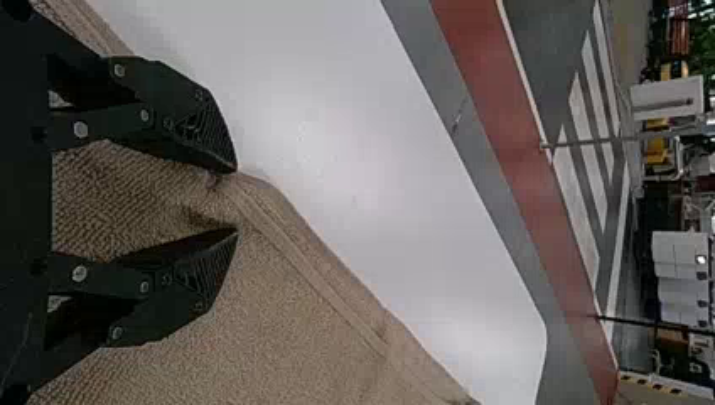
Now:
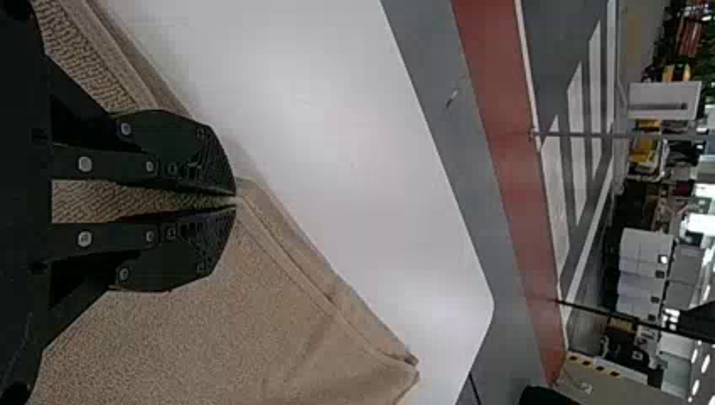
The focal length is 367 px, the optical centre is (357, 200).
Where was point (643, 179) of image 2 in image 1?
[662, 179]
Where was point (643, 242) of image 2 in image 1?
[676, 243]
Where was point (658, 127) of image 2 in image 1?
[667, 125]
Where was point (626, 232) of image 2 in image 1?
[655, 235]
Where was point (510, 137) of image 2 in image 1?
[520, 153]
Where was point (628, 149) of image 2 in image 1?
[640, 151]
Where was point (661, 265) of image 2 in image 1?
[701, 266]
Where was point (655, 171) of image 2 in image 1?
[673, 169]
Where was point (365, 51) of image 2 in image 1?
[381, 64]
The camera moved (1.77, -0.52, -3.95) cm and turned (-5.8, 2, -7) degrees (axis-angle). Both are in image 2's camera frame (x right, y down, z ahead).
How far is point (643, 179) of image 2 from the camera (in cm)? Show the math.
In image 1: (662, 179)
Lens distortion: small
With the camera's turn undone = (662, 179) rotated by (5.8, -2, 7) degrees = (645, 179)
Parallax in x = 645 − 643 = 2 px, too small to triangulate
Depth by eye ≈ 729.8 cm
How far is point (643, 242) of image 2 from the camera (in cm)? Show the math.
In image 1: (676, 243)
Lens distortion: small
With the camera's turn undone = (676, 243) rotated by (5.8, -2, 7) degrees = (646, 241)
Parallax in x = 646 − 643 = 3 px, too small to triangulate
Depth by eye ≈ 635.3 cm
